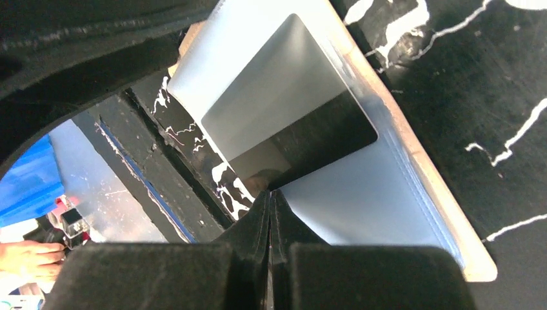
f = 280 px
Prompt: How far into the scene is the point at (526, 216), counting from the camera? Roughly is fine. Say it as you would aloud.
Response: Nine centimetres.

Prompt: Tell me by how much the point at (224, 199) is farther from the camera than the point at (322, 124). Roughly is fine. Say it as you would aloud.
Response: Eight centimetres.

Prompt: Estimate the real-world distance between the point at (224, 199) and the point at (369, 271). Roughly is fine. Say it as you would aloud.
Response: Eighteen centimetres.

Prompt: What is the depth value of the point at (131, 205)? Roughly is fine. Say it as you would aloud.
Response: Thirty-four centimetres.

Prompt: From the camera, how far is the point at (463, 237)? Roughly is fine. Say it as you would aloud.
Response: Eleven centimetres.

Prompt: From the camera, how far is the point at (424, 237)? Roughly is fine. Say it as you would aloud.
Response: Eleven centimetres.

